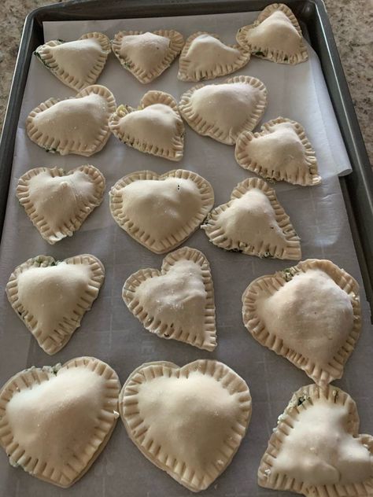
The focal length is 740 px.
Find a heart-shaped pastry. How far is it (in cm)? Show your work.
Pixel: (186, 417)
Edge pixels: (128, 377), (235, 452)
Size in pixels = √((235 - 128)² + (452 - 377)²) = 131 px
Physical size ≈ 8.8 cm
Distance = focal length × physical size / size in pixels = 740 × 8.8 / 131 = 49.7 cm
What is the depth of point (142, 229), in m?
0.580
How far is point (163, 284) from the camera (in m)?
0.553
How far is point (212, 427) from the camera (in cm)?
49.2
